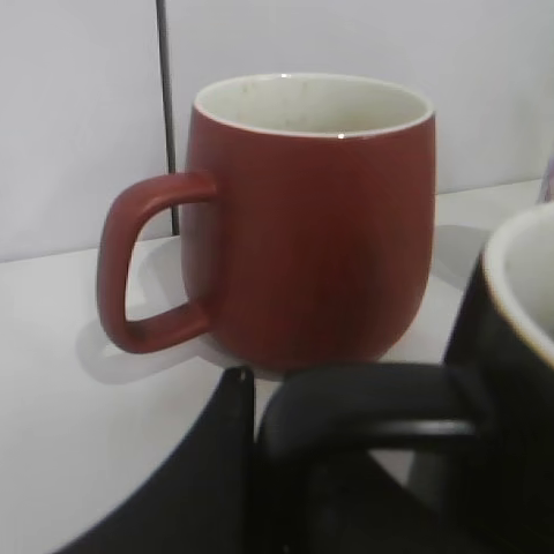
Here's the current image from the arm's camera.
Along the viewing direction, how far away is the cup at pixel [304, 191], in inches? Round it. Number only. 6
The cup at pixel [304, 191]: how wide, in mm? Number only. 101
